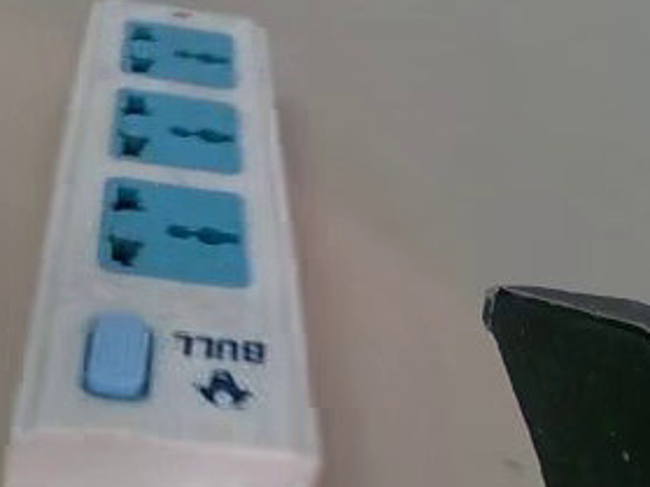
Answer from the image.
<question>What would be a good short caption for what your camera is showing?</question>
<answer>White power strip beside a dark gripper finger</answer>
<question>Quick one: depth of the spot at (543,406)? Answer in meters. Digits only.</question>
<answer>0.098</answer>
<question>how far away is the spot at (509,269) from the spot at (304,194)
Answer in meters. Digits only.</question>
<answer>0.066</answer>
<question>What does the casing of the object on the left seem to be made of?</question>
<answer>Hard plastic</answer>
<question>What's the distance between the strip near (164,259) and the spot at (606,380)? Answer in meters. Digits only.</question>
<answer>0.127</answer>
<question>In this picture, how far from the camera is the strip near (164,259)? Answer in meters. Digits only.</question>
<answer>0.199</answer>
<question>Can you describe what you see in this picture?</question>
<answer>A white BULL power strip with three blue sockets and a light blue switch lies on a plain, pale surface, with a dark gripper finger poking in at the lower right.</answer>
